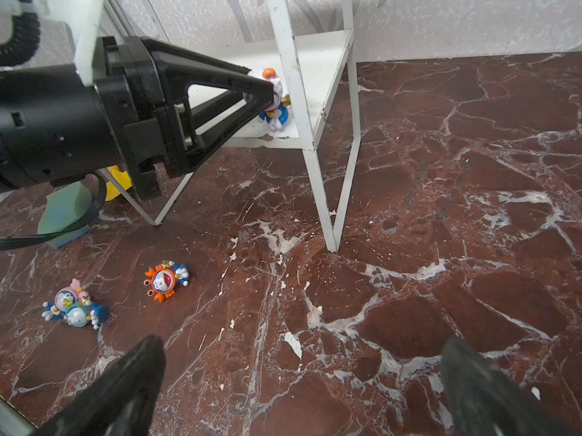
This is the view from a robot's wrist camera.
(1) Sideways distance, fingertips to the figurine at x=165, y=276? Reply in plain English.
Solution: The lateral move that lines the hand up with the figurine at x=165, y=276 is 16.0 centimetres left.
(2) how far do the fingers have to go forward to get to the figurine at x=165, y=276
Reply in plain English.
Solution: Ignoring sideways offset, the figurine at x=165, y=276 is ahead of the fingertips along the approach axis by 20.4 centimetres.
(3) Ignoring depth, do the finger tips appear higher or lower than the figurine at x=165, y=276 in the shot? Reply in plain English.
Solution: The finger tips are lower in the shot.
